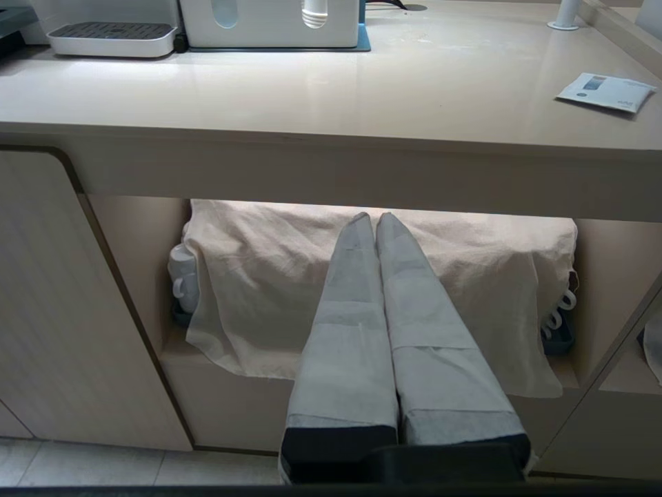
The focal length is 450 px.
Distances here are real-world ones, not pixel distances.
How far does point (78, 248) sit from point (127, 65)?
0.286 metres

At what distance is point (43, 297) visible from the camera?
2.426 ft

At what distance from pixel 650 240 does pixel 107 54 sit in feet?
2.839

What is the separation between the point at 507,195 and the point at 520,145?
6.7cm

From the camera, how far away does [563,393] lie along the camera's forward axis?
828 millimetres

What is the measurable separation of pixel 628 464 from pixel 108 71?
1.309 meters

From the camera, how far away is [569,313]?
83.8 centimetres

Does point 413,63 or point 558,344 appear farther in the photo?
point 558,344

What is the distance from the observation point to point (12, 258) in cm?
68.2

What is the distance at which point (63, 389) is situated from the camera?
93.8 centimetres

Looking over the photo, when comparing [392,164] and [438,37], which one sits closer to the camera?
[392,164]

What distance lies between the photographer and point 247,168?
21.61 inches

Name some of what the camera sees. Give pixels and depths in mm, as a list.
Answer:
- counter (377,89): 612 mm

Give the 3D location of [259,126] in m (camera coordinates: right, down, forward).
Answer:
(-0.083, -0.142, 0.522)

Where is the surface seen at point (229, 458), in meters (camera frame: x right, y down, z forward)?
(-0.254, 0.525, 1.106)

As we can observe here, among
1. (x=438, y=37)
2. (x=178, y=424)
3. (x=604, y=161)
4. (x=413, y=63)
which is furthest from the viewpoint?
(x=178, y=424)

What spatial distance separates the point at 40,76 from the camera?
25.44 inches

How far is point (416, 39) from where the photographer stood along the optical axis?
78.1 cm
